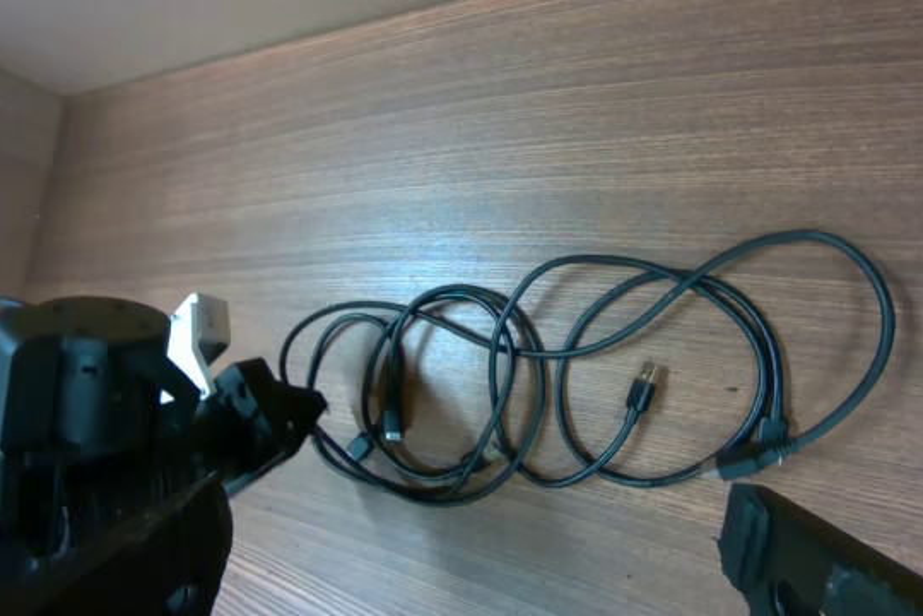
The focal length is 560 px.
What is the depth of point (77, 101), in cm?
80.0
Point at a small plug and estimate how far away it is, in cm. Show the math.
Location: (640, 394)
Endpoints: (632, 411), (655, 365)
Size in pixels = √((655 - 632)² + (411 - 365)²) = 51 px
Real size ≈ 3.3 cm
Distance = focal length × real size / size in pixels = 560 × 3.3 / 51 = 36.2 cm
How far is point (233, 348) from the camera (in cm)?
55.3
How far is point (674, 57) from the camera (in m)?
0.378
